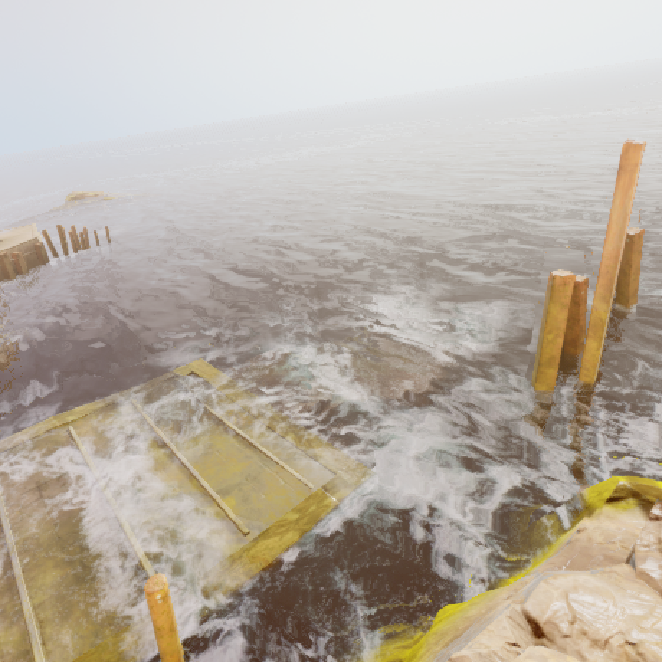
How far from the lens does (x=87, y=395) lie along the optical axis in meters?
14.1

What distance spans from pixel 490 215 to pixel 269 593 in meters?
25.6

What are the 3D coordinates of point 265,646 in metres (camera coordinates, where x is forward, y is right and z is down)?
(7.32, -1.04, 4.78)

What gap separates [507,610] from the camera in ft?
18.2

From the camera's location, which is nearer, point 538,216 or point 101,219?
point 538,216

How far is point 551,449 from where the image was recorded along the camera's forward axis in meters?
10.6

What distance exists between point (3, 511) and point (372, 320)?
12.1 metres

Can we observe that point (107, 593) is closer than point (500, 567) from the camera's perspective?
Yes

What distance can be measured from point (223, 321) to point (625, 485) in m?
13.9

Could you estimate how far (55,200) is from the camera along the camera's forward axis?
6093 cm

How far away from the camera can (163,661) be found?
5867mm

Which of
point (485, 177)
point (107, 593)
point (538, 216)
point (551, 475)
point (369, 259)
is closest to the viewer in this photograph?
point (107, 593)

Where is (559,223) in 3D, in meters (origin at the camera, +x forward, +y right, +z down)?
(25.27, 11.85, -5.75)

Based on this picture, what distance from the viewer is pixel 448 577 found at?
8.18 metres

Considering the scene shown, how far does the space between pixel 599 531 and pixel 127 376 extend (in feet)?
43.3

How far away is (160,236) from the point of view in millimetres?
32946

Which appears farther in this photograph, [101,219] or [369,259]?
[101,219]

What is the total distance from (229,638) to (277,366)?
7.10 metres

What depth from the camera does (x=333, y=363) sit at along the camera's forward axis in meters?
13.7

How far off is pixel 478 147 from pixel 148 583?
6101cm

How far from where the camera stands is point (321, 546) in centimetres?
850

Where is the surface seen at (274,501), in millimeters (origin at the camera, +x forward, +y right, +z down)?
(8721, -1095, 3128)

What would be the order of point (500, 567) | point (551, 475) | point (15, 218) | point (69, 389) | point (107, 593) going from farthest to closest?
point (15, 218), point (69, 389), point (551, 475), point (500, 567), point (107, 593)
